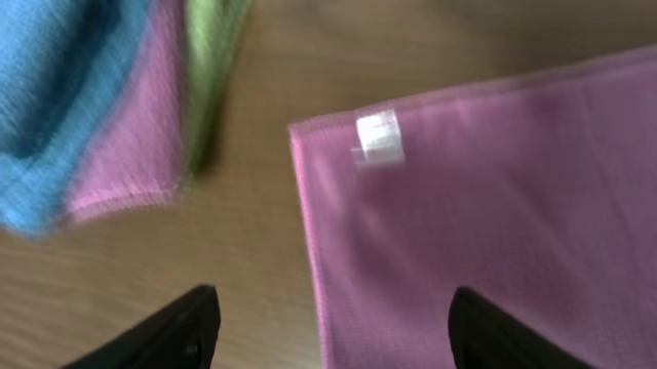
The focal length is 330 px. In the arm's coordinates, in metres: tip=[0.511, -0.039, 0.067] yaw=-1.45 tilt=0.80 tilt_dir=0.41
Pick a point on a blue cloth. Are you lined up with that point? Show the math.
Blue cloth: pixel (92, 62)
Where the gripper would land if it went straight down: (368, 297)
Error right in the picture ≈ -0.125 m
Error up in the picture ≈ 0.111 m
Picture right, in the arm's axes = (cos(yaw), sin(yaw)) = (cos(-1.45), sin(-1.45)) = (0.121, -0.993)
Picture up, in the arm's axes = (-sin(yaw), cos(yaw)) = (0.993, 0.121)
Move = error right * picture right + error up * picture up = -0.125 * (0.121, -0.993) + 0.111 * (0.993, 0.121) = (0.095, 0.138) m
Goal = tip + move = (0.511, -0.039) + (0.095, 0.138) = (0.606, 0.099) m
Distance to move = sqrt(0.095^2 + 0.138^2) = 0.168 m
Lined up (within 0.02 m)? 0.168 >= 0.02, so no
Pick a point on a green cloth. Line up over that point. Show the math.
Green cloth: pixel (216, 16)
Where the gripper would land if it went straight down: (368, 297)
Error right in the picture ≈ -0.086 m
Error up in the picture ≈ 0.165 m
Picture right, in the arm's axes = (cos(yaw), sin(yaw)) = (cos(-1.45), sin(-1.45)) = (0.121, -0.993)
Picture up, in the arm's axes = (-sin(yaw), cos(yaw)) = (0.993, 0.121)
Move = error right * picture right + error up * picture up = -0.086 * (0.121, -0.993) + 0.165 * (0.993, 0.121) = (0.153, 0.105) m
Goal = tip + move = (0.511, -0.039) + (0.153, 0.105) = (0.664, 0.066) m
Distance to move = sqrt(0.153^2 + 0.105^2) = 0.186 m
Lined up before moving (within 0.02 m)? 0.186 >= 0.02, so no
